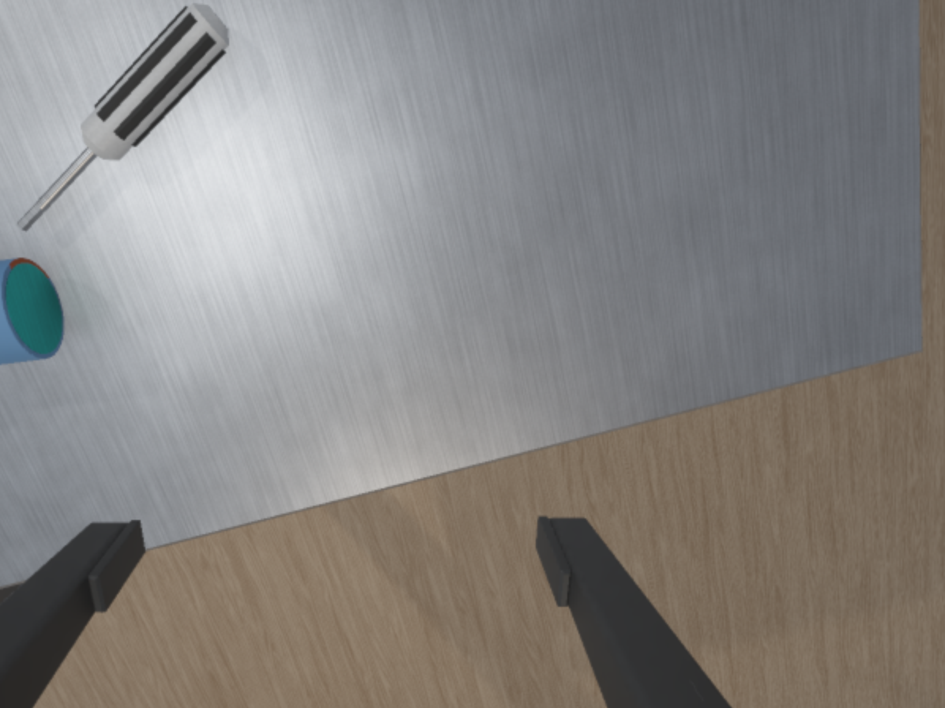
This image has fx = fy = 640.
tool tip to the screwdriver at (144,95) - 16 cm
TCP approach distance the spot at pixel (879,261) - 13 cm
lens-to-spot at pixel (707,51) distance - 20 cm
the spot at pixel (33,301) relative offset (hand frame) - left by 11 cm, then up by 2 cm, then forward by 11 cm
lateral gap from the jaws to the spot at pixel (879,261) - right by 18 cm
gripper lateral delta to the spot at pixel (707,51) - right by 11 cm
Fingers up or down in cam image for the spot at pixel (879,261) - up
